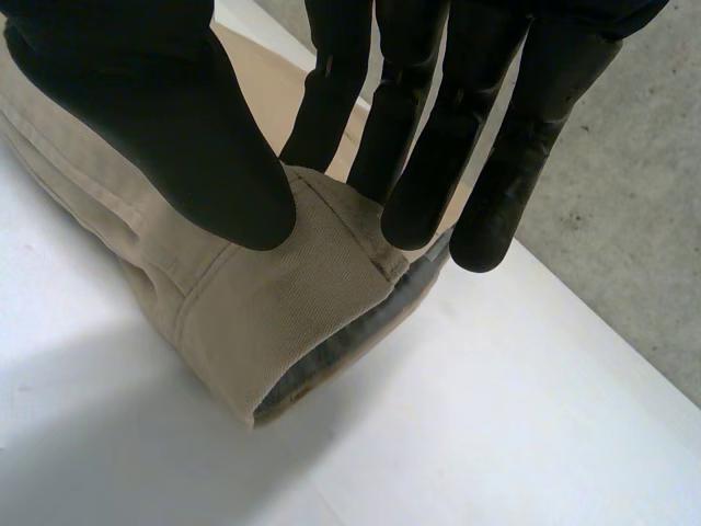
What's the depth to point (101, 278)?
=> ~16.8 cm
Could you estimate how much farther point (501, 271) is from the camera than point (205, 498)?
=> ~34.0 cm
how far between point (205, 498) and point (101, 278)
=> ~9.1 cm
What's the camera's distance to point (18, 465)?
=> ~11.7 cm
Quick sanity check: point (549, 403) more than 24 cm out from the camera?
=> yes
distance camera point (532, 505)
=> ~22.4 cm
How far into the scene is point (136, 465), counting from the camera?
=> ~13.3 cm
